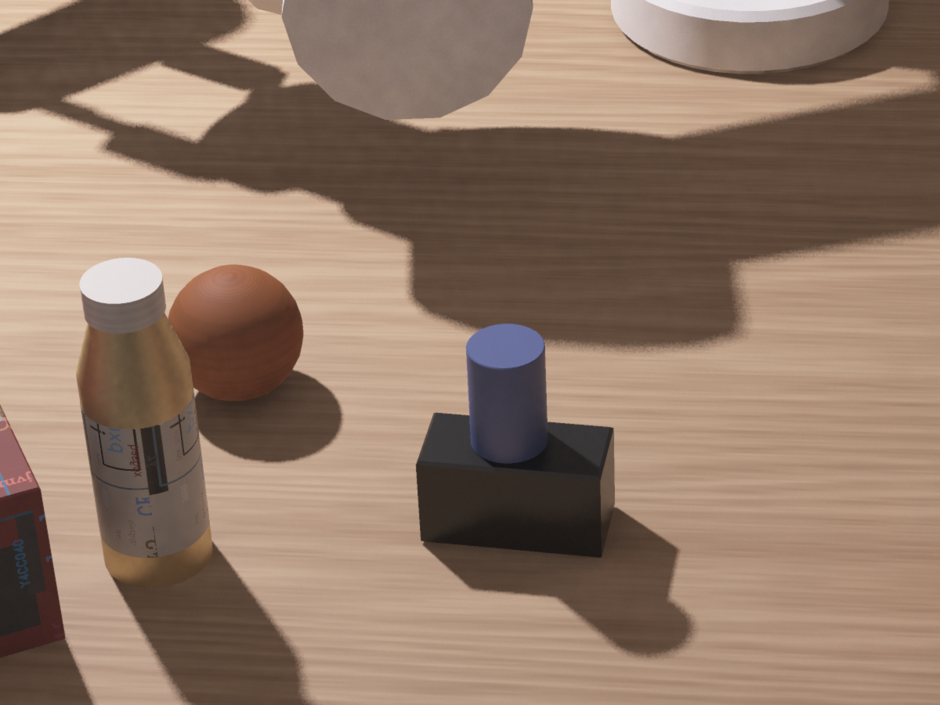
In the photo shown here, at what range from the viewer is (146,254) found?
1248mm

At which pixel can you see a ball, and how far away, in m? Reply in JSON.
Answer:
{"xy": [237, 331], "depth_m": 1.115}

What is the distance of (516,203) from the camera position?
1.270m

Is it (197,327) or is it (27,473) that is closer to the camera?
(27,473)

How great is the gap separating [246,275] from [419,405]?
90mm

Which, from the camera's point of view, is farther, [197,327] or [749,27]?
[749,27]

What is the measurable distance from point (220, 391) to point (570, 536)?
0.169m

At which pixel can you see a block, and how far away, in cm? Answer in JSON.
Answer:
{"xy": [518, 494], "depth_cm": 104.6}

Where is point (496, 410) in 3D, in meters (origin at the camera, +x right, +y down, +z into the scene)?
(0.010, 0.022, 1.030)

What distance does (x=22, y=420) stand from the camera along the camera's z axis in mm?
1147

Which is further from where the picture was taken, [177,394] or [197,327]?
[197,327]

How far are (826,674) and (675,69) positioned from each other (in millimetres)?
449

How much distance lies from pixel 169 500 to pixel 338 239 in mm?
248

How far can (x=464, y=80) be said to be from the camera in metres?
1.202

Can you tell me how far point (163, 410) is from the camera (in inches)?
39.79

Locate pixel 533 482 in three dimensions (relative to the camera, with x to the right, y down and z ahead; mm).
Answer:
(24, 49, 1041)

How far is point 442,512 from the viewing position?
105.9 cm

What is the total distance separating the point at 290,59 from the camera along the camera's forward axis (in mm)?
1390

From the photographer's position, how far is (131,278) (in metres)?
0.999
